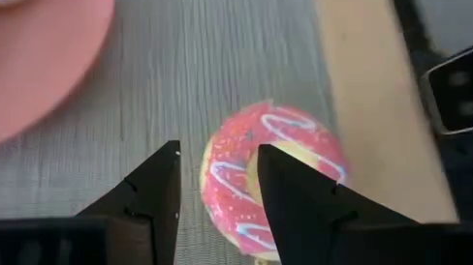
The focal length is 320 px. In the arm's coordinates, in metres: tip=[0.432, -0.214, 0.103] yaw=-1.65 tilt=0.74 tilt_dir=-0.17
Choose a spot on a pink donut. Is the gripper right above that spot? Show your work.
Pink donut: pixel (231, 178)
Spot straight below the gripper: (203, 183)
Offset right in the picture ≈ 0.015 m
Offset up in the picture ≈ 0.002 m
Picture right, in the arm's axes = (cos(yaw), sin(yaw)) = (cos(-1.65), sin(-1.65)) = (-0.079, -0.997)
Picture up, in the arm's axes = (-sin(yaw), cos(yaw)) = (0.997, -0.079)
Move = offset right × picture right + offset up × picture up = 0.015 × (-0.079, -0.997) + 0.002 × (0.997, -0.079) = (0.001, -0.015) m
Goal = tip + move = (0.432, -0.214) + (0.001, -0.015) = (0.433, -0.229) m
Length of the move = √(0.001² + (-0.015)²) = 0.015 m
Lined up (within 0.02 m)? 0.015 < 0.02, so yes
